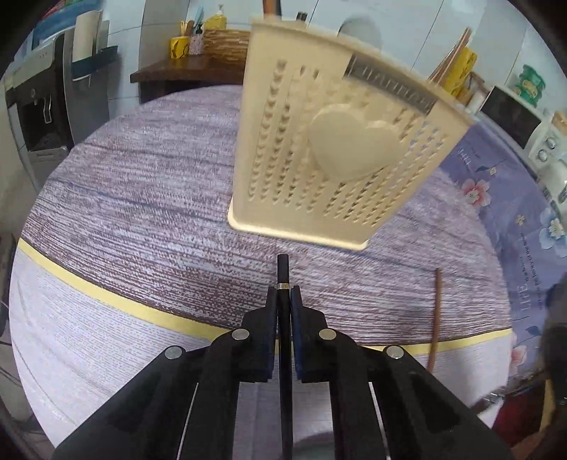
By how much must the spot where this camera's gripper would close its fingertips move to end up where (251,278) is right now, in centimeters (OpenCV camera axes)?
(-2.4, -0.4, 2.7)

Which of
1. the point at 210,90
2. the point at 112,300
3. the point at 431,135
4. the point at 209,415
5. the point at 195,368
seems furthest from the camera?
the point at 210,90

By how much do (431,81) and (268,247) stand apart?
164 mm

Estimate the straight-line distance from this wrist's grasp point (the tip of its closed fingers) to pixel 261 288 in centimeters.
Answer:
2.9

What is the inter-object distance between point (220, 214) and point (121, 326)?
12.4 cm

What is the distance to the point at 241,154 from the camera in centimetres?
12.2

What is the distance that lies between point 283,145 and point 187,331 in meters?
0.130

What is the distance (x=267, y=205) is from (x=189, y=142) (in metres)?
0.161

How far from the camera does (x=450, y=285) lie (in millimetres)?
207

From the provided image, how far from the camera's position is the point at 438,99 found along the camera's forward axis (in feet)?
0.248

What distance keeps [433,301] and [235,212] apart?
22.0cm

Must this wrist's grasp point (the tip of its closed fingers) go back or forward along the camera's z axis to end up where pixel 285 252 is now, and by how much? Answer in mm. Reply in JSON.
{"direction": "forward", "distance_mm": 47}

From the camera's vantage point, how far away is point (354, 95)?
0.085 meters

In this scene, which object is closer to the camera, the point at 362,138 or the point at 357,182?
the point at 362,138

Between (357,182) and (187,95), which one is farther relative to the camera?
(187,95)

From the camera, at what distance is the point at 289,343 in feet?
0.354

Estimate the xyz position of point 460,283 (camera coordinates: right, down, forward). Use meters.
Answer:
(0.234, 0.061, 0.213)

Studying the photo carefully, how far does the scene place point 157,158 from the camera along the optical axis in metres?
0.206

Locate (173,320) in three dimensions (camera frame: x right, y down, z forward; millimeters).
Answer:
(-74, 55, 124)

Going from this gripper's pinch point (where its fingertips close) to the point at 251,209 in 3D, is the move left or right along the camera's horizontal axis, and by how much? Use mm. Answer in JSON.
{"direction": "left", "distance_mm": 25}

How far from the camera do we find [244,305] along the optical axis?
5.69 inches

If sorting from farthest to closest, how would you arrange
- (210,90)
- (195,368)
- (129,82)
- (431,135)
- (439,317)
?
(129,82) > (210,90) > (439,317) > (431,135) > (195,368)

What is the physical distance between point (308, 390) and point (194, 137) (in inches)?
11.55

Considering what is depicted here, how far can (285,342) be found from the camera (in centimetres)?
10.8

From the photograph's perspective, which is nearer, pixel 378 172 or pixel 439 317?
pixel 378 172

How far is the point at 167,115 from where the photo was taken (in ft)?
0.866

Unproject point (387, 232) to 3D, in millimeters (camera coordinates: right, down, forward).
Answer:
(117, -6, 226)
